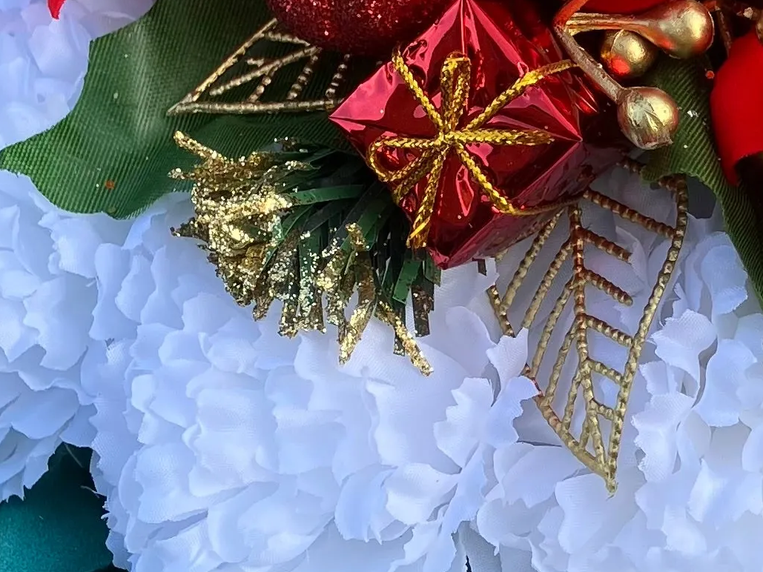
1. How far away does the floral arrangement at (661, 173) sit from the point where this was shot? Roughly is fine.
44 cm
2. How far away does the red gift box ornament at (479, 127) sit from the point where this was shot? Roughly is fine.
43 cm
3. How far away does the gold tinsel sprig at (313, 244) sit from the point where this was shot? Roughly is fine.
45 cm
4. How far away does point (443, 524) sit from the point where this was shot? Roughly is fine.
46 cm
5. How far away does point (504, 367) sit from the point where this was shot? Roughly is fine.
46 cm
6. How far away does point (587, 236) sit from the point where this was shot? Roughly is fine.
46 cm
